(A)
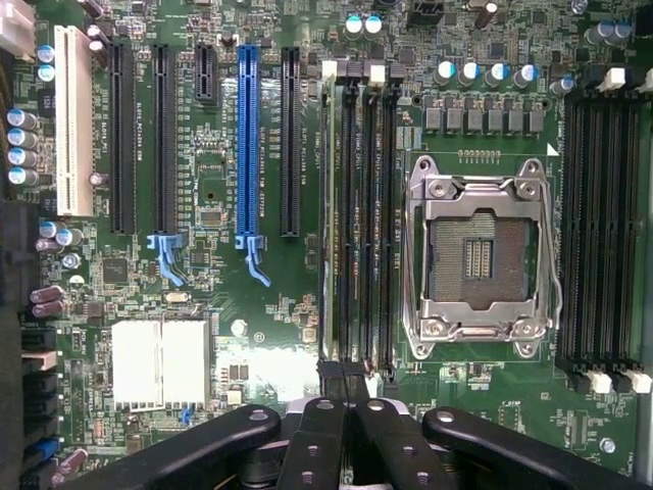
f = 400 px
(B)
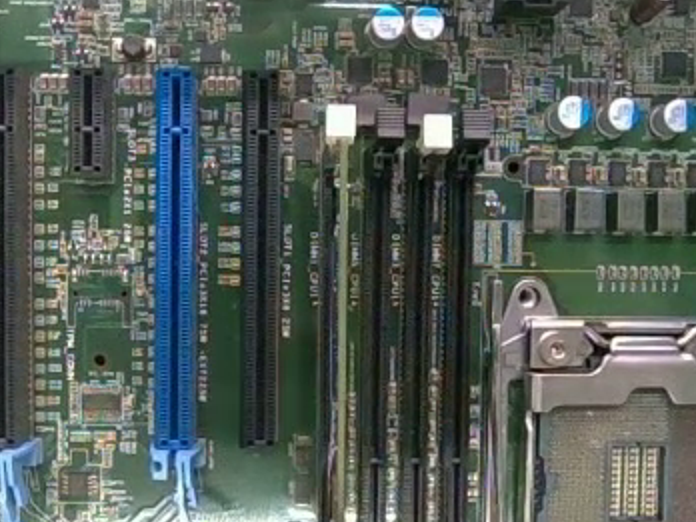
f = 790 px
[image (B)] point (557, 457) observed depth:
7.8 inches
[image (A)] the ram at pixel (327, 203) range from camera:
7.9 inches
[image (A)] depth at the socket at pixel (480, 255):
8.0 inches
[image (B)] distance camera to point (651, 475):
7.9 inches
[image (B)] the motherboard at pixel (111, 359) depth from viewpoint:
7.5 inches
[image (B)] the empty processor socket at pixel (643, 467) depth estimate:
7.9 inches
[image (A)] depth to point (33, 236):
7.4 inches
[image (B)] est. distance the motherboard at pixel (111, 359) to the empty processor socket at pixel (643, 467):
5.4 inches
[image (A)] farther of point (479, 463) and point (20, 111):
point (20, 111)
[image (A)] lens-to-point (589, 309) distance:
8.1 inches
